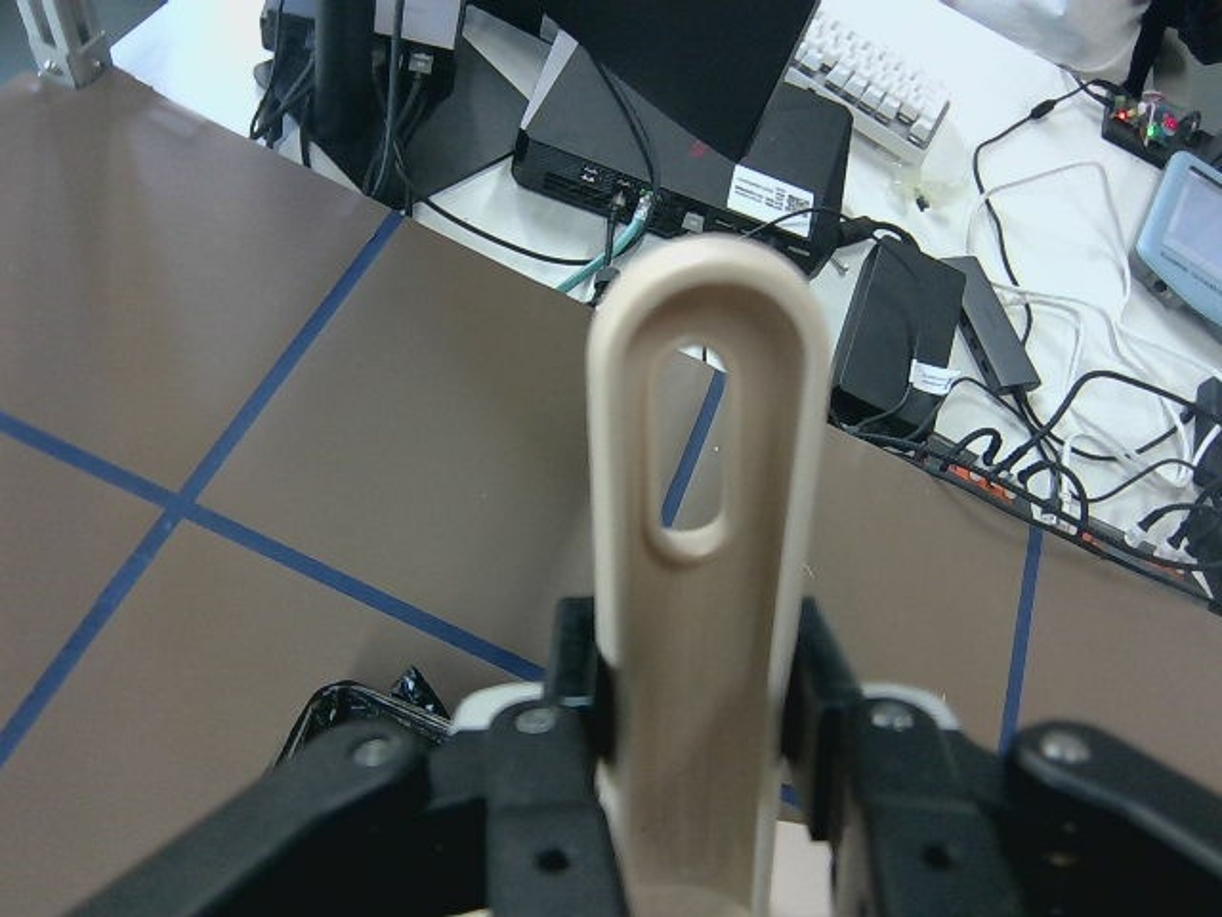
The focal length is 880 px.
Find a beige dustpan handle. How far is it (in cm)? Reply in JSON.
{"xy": [697, 606], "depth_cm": 14.2}
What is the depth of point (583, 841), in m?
0.085
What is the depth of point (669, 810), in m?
0.160
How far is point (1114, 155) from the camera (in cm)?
98.1
